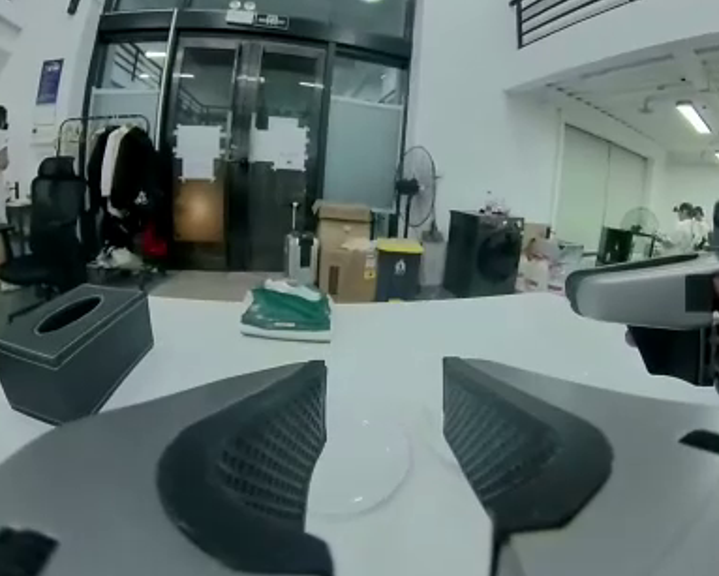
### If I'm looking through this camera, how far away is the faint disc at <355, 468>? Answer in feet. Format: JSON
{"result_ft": 0.9}

